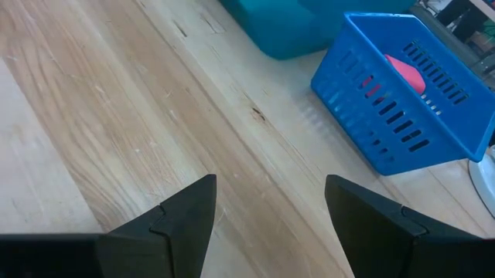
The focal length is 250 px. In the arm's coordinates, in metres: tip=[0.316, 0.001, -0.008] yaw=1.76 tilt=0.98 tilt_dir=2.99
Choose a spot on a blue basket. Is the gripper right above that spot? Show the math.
Blue basket: pixel (413, 130)
Going straight down, the gripper lands at: (249, 198)
Error right in the picture ~ 0.088 m
Error up in the picture ~ 0.042 m
Picture right, in the arm's axes = (cos(yaw), sin(yaw)) = (cos(1.76), sin(1.76)) = (-0.188, 0.982)
Picture up, in the arm's axes = (-sin(yaw), cos(yaw)) = (-0.982, -0.188)
Move = error right * picture right + error up * picture up = 0.088 * (-0.188, 0.982) + 0.042 * (-0.982, -0.188) = (-0.058, 0.079) m
New position = tip + move = (0.316, 0.001) + (-0.058, 0.079) = (0.258, 0.080) m
Length of the move = sqrt((-0.058)**2 + 0.079**2) = 0.098 m
Lined up (within 0.02 m)? 0.098 >= 0.02, so no
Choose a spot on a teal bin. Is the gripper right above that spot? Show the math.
Teal bin: pixel (291, 26)
Going straight down, the gripper lands at: (249, 198)
Error right in the picture ~ 0.019 m
Error up in the picture ~ 0.117 m
Picture right, in the arm's axes = (cos(yaw), sin(yaw)) = (cos(1.76), sin(1.76)) = (-0.188, 0.982)
Picture up, in the arm's axes = (-sin(yaw), cos(yaw)) = (-0.982, -0.188)
Move = error right * picture right + error up * picture up = 0.019 * (-0.188, 0.982) + 0.117 * (-0.982, -0.188) = (-0.118, -0.003) m
New position = tip + move = (0.316, 0.001) + (-0.118, -0.003) = (0.198, -0.002) m
Length of the move = sqrt((-0.118)**2 + (-0.003)**2) = 0.118 m
Lined up (within 0.02 m)? 0.118 >= 0.02, so no
